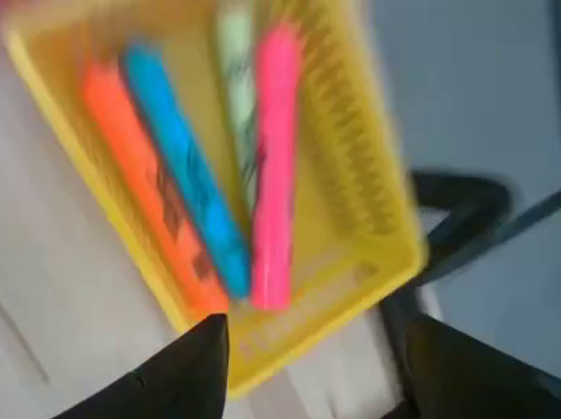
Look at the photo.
Query: Work out how long the light blue Sharpie highlighter at pixel column 144, row 75 is. (in m) No need to be exact.
Result: 0.12 meters
Query: How far is the orange highlighter at pixel column 151, row 184 to the yellow bin at pixel column 360, row 249 in m? No need to be exact.
Result: 0.11 meters
Query: Range to the pink highlighter at pixel column 280, row 46 in m? No need to be exact.
Result: 0.19 meters
Query: Does the light blue Sharpie highlighter at pixel column 144, row 75 fit in 0.03 meters of space side to side?
Result: yes
